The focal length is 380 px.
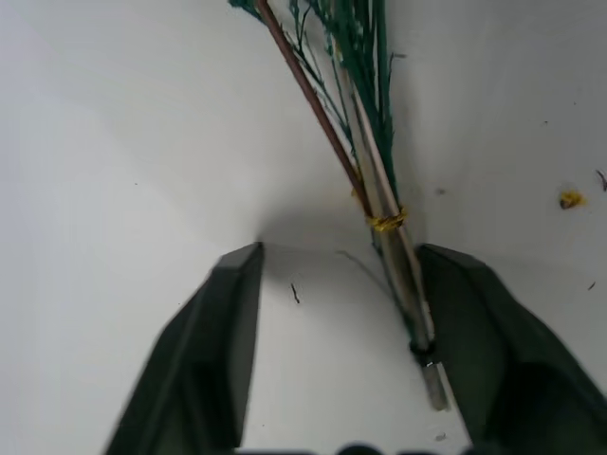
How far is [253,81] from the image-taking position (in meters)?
0.09

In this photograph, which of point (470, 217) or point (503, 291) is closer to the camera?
point (503, 291)

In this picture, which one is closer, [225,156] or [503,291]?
[503,291]

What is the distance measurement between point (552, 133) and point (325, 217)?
6.4 cm

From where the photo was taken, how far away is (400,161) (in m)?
0.10

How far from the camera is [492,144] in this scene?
9.8 centimetres

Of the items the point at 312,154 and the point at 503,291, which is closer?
the point at 503,291

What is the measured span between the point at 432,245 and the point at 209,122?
67 millimetres

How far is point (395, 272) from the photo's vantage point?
0.333ft

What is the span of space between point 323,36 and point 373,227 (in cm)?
5.1

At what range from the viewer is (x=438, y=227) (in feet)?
0.33

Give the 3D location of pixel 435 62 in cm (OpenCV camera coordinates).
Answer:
(3.3, -4.1, 9.2)

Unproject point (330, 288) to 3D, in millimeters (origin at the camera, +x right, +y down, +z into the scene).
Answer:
(7, 17, 106)

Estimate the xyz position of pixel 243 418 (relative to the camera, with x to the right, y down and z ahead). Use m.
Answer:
(-0.013, 0.040, 0.078)

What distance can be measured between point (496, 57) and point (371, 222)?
52 millimetres

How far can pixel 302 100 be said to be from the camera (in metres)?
0.10

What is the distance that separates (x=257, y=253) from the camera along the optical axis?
9.7 centimetres

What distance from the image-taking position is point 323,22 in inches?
3.47

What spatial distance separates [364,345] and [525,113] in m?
0.08

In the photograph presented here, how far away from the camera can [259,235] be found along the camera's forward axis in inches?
4.09
